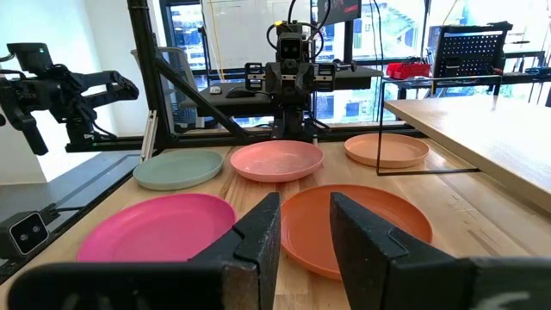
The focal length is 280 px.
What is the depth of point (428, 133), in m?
0.337
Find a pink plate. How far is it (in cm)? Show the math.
Location: (280, 160)
Edges: (231, 161), (321, 161)
Span in pixels = 321 - 231 = 90 px
Real span ~ 18.9 cm
Depth = focal length * real span / span in pixels = 280 * 18.9 / 90 = 58.8 cm
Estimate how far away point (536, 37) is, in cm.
306.3
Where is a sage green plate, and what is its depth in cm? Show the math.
Location: (178, 169)
Edges: (134, 177), (222, 162)
Span in pixels = sqrt((222 - 134)**2 + (177 - 162)**2) = 89 px
Real span ~ 17.6 cm
Depth = focal length * real span / span in pixels = 280 * 17.6 / 89 = 55.4 cm
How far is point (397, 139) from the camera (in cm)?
68.2
